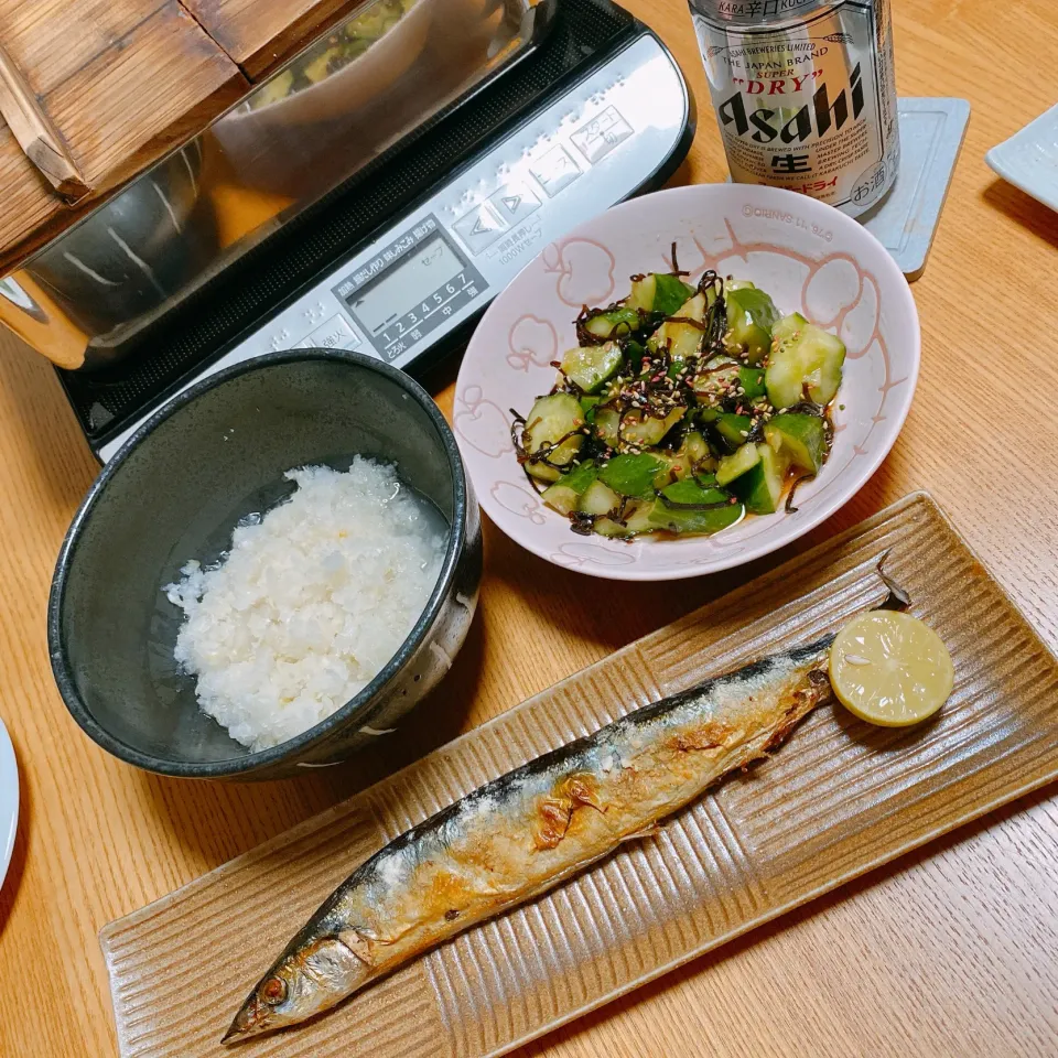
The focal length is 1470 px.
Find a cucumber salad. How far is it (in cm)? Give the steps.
Location: (683, 409)
Edge pixels: (525, 468), (842, 349)
Size in the image = √((842 − 525)² + (468 − 349)²) = 339 px
True size ≈ 11.7 cm
Distance from the camera = focal length × true size / size in the image = 1470 × 11.7 / 339 = 50.7 cm
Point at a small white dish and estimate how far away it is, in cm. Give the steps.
Location: (704, 240)
Edge pixels: (460, 442), (903, 277)
Size in the image = √((903 − 460)² + (442 − 277)²) = 473 px
True size ≈ 16.5 cm
Distance from the camera = focal length × true size / size in the image = 1470 × 16.5 / 473 = 51.3 cm
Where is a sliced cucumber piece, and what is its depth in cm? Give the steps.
Location: (694, 508)
Edge pixels: (652, 509), (742, 509)
Size in the image = 742 − 652 = 90 px
True size ≈ 2.9 cm
Distance from the camera = focal length × true size / size in the image = 1470 × 2.9 / 90 = 47.4 cm
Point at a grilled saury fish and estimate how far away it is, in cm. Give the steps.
Location: (532, 830)
Edge pixels: (224, 1037), (832, 640)
Size in the image = √((832 − 224)² + (1037 − 640)²) = 726 px
True size ≈ 23.1 cm
Distance from the camera = focal length × true size / size in the image = 1470 × 23.1 / 726 = 46.8 cm
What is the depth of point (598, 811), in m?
0.467
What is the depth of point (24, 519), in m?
0.585
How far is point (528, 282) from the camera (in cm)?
52.8
